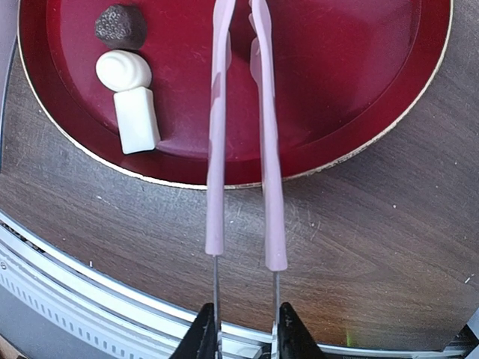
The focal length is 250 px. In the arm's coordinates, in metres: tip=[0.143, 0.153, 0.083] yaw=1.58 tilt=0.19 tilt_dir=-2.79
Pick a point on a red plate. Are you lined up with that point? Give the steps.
Red plate: pixel (356, 61)
Where the gripper would land: (254, 232)
Gap right in the image ≈ 0.064 m
Gap up in the image ≈ 0.111 m
Image right, in the arm's axes = (cos(yaw), sin(yaw)) = (cos(1.58), sin(1.58)) = (-0.009, 1.000)
Image up, in the arm's axes = (-sin(yaw), cos(yaw)) = (-1.000, -0.009)
Move = gap right × image right + gap up × image up = 0.064 × (-0.009, 1.000) + 0.111 × (-1.000, -0.009) = (-0.112, 0.063) m
Target = tip + move = (0.143, 0.153) + (-0.112, 0.063) = (0.031, 0.216) m
Distance to move = √((-0.112)² + 0.063²) = 0.129 m
Lined up (within 0.02 m)? 0.129 ≥ 0.02, so no
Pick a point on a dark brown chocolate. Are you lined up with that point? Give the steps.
Dark brown chocolate: pixel (120, 26)
Where the gripper would land: (254, 232)
Gap right in the image ≈ -0.075 m
Gap up in the image ≈ 0.135 m
Image right, in the arm's axes = (cos(yaw), sin(yaw)) = (cos(1.58), sin(1.58)) = (-0.009, 1.000)
Image up, in the arm's axes = (-sin(yaw), cos(yaw)) = (-1.000, -0.009)
Move = gap right × image right + gap up × image up = -0.075 × (-0.009, 1.000) + 0.135 × (-1.000, -0.009) = (-0.134, -0.076) m
Target = tip + move = (0.143, 0.153) + (-0.134, -0.076) = (0.009, 0.077) m
Distance to move = √((-0.134)² + (-0.076)²) = 0.154 m
Lined up (within 0.02 m)? 0.154 ≥ 0.02, so no
